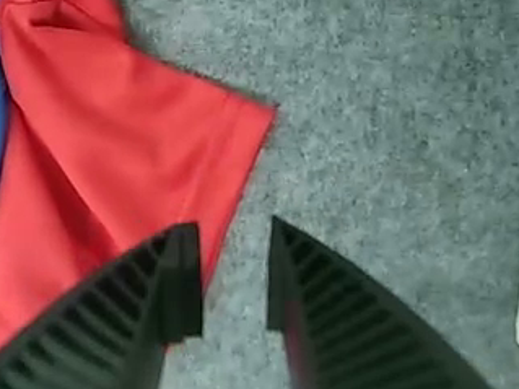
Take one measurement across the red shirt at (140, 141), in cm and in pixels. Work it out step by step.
Real size ≈ 8.4 cm
Edges: (9, 130), (257, 152)
Apparent size = √((257 - 9)² + (152 - 130)²) = 249 px
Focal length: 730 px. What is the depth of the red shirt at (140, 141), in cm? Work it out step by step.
Distance from the camera = focal length · real size / apparent size = 730 · 8.4 / 249 = 24.6 cm
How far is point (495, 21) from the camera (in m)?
0.254
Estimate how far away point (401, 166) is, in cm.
25.8
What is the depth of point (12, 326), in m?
0.237
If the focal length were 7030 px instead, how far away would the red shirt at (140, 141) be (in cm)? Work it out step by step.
Distance from the camera = focal length · real size / apparent size = 7030 · 8.4 / 249 = 237.2 cm
